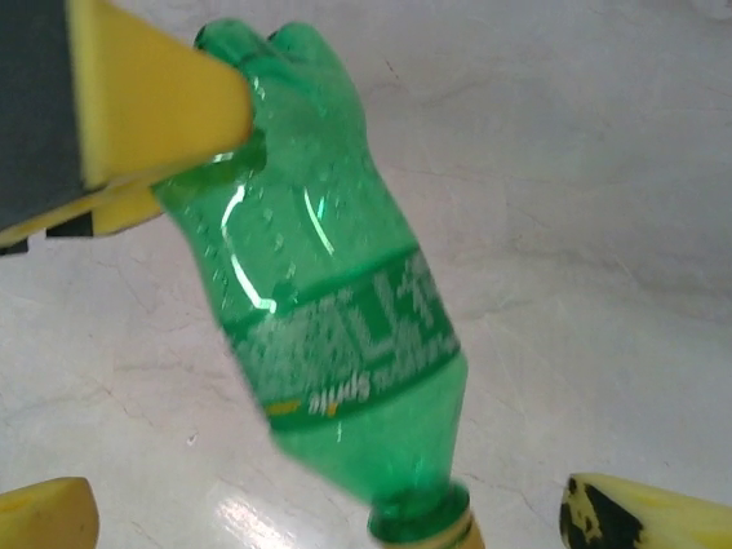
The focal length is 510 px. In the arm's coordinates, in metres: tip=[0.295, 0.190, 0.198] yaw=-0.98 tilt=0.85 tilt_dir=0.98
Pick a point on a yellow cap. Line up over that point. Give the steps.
Yellow cap: at (435, 548)
Going straight down, the gripper lands at: (402, 493)
Gap right in the image ≈ 0.007 m
Gap up in the image ≈ -0.015 m
Image right, in the arm's axes = (cos(yaw), sin(yaw)) = (cos(-0.98), sin(-0.98)) = (0.557, -0.830)
Image up, in the arm's axes = (-sin(yaw), cos(yaw)) = (0.830, 0.557)
Move = gap right × image right + gap up × image up = 0.007 × (0.557, -0.830) + (-0.015) × (0.830, 0.557) = (-0.009, -0.014) m
New position = tip + move = (0.295, 0.190) + (-0.009, -0.014) = (0.286, 0.176) m
Length of the move = √((-0.009)² + (-0.014)²) = 0.017 m
Already lined up (within 0.02 m)? 0.017 < 0.02, so yes
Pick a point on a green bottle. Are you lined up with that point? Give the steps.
Green bottle: at (325, 310)
Going straight down, the gripper lands at: (402, 493)
Gap right in the image ≈ -0.006 m
Gap up in the image ≈ 0.041 m
Image right, in the arm's axes = (cos(yaw), sin(yaw)) = (cos(-0.98), sin(-0.98)) = (0.557, -0.830)
Image up, in the arm's axes = (-sin(yaw), cos(yaw)) = (0.830, 0.557)
Move = gap right × image right + gap up × image up = -0.006 × (0.557, -0.830) + 0.041 × (0.830, 0.557) = (0.031, 0.028) m
New position = tip + move = (0.295, 0.190) + (0.031, 0.028) = (0.326, 0.218) m
Length of the move = √(0.031² + 0.028²) = 0.042 m
Lined up (within 0.02 m)? 0.042 ≥ 0.02, so no
